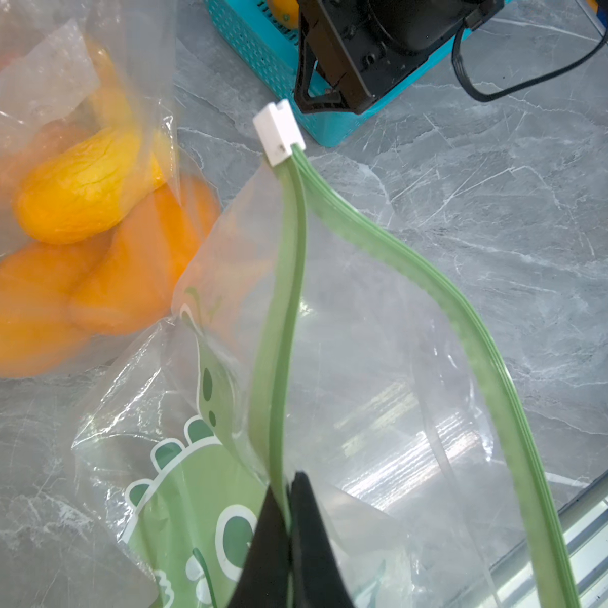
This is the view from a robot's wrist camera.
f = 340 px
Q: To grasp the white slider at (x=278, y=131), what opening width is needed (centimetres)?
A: 1.3
